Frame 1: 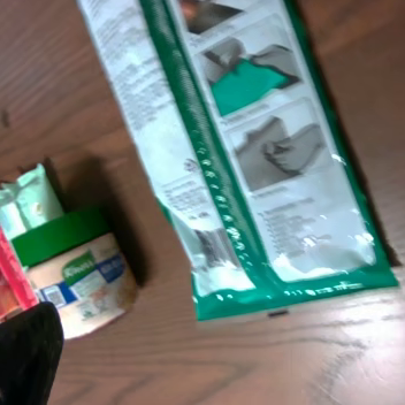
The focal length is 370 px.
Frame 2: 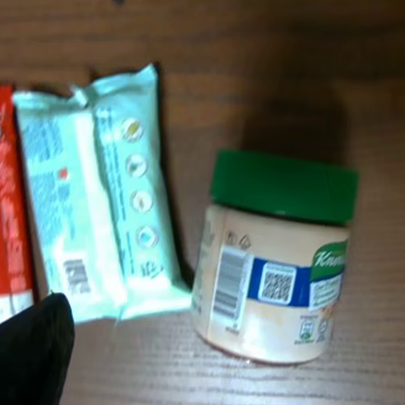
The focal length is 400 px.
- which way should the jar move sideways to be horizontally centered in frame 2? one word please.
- Left.
